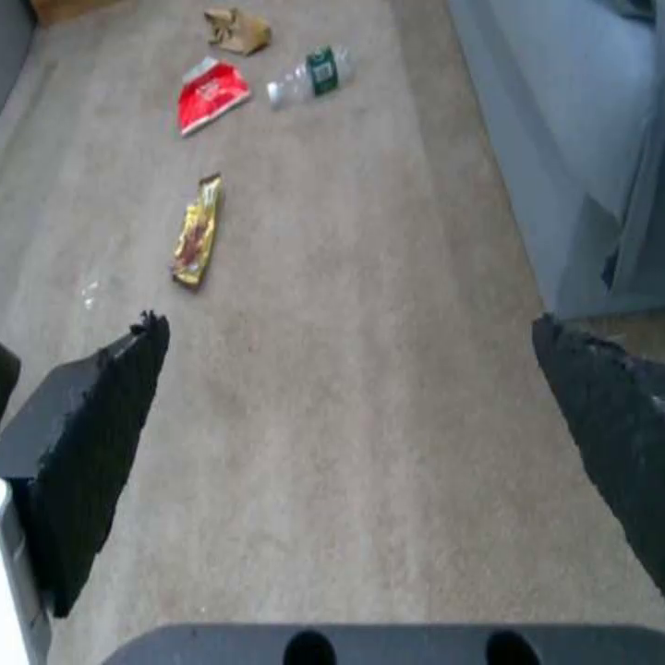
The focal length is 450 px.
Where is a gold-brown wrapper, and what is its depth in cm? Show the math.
Pixel: (197, 230)
Edge pixels: (184, 286), (212, 175)
Apparent span = √((212 - 184)² + (286 - 175)²) = 114 px
Real span ≈ 19.4 cm
Depth = focal length × real span / apparent span = 450 × 19.4 / 114 = 76.6 cm
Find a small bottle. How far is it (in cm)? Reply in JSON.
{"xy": [310, 76], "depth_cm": 92.4}
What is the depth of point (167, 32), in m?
1.250
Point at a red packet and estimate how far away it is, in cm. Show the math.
Pixel: (211, 93)
Edge pixels: (178, 109), (238, 71)
Apparent span = √((238 - 178)² + (109 - 71)²) = 71 px
Real span ≈ 14.8 cm
Depth = focal length × real span / apparent span = 450 × 14.8 / 71 = 93.8 cm
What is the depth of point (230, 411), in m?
0.629
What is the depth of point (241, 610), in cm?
50.4
